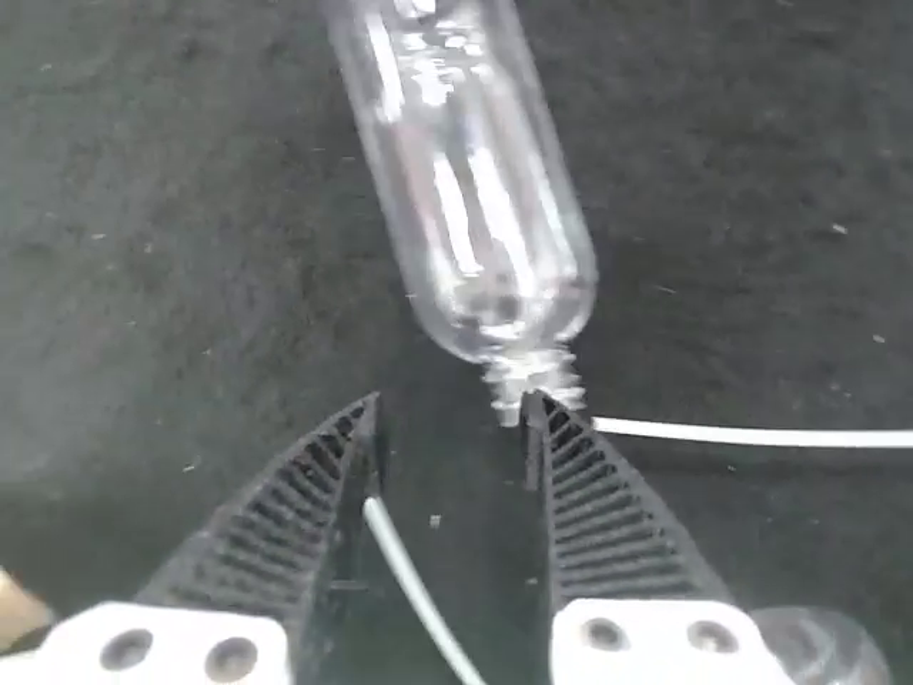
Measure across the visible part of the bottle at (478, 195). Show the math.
True size ≈ 4.8 cm
Endpoints: (387, 223), (565, 170)
Apparent size = √((565 - 387)² + (223 - 170)²) = 186 px
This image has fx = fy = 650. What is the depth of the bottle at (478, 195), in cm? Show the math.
Distance = focal length × true size / apparent size = 650 × 4.8 / 186 = 16.8 cm
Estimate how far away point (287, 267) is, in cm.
17.2
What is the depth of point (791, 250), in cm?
15.7
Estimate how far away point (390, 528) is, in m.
0.161
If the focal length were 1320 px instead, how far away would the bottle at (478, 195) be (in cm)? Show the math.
Distance = focal length × true size / apparent size = 1320 × 4.8 / 186 = 34.1 cm
